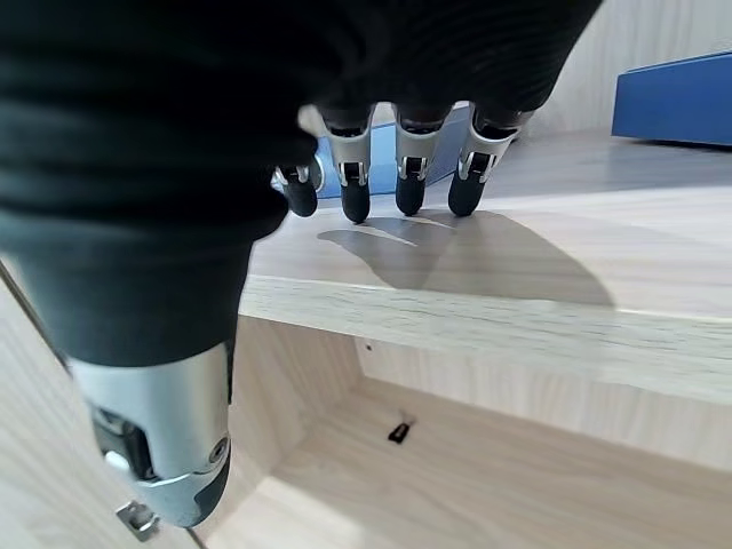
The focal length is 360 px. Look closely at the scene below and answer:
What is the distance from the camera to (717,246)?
97 millimetres

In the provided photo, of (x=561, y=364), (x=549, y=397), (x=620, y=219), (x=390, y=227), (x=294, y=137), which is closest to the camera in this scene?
(x=294, y=137)

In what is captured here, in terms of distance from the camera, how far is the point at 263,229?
6.5cm

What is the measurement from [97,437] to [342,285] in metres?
0.078

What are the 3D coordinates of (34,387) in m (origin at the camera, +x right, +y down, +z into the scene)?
(-0.257, 0.080, 0.298)

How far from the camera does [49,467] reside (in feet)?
1.041

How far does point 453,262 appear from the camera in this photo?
0.403 feet

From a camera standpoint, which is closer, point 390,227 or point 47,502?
point 390,227

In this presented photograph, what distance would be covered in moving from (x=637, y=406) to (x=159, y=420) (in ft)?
1.533

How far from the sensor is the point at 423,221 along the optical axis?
0.558 feet

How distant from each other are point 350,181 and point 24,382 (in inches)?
12.74

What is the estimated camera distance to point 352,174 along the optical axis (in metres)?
0.145

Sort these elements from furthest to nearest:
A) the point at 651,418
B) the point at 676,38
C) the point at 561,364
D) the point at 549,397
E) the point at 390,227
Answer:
1. the point at 549,397
2. the point at 651,418
3. the point at 676,38
4. the point at 390,227
5. the point at 561,364

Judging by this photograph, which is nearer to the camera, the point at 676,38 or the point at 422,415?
the point at 676,38

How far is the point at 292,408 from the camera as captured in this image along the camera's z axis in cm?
52.2

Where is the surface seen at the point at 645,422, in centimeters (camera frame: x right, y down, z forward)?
(31.5, 13.9, 37.8)

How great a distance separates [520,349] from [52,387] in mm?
367

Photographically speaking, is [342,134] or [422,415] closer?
[342,134]

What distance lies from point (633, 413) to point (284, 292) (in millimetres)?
428

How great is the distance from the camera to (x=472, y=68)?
0.071m

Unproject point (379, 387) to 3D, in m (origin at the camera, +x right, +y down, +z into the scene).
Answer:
(0.053, 0.159, 0.595)

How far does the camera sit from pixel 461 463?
43.5 centimetres

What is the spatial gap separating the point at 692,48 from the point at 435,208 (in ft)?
0.994
